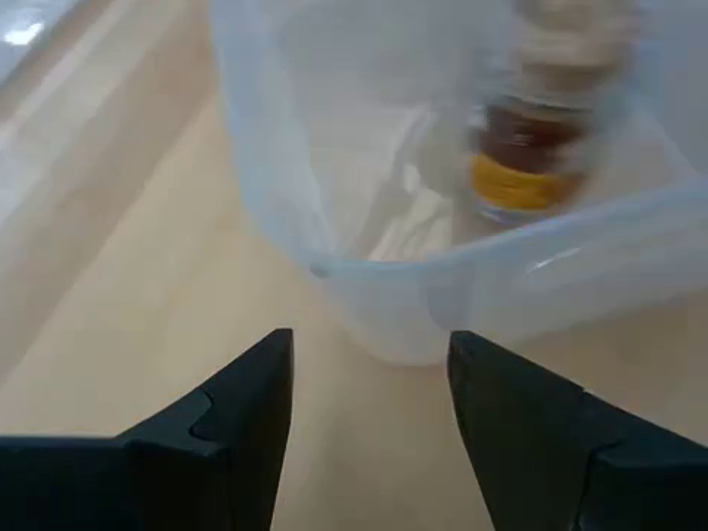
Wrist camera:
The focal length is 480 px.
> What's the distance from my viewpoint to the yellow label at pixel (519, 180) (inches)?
The camera is 5.7 inches from the yellow label at pixel (519, 180).
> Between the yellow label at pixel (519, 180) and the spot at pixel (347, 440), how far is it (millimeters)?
Around 91 millimeters, point to point.
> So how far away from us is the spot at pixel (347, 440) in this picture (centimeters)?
Roughly 13.7 centimeters from the viewpoint.
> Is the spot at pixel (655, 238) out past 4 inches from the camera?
Yes
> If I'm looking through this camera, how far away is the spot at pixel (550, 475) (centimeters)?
6.8 centimeters, roughly.
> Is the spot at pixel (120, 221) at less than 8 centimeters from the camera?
No
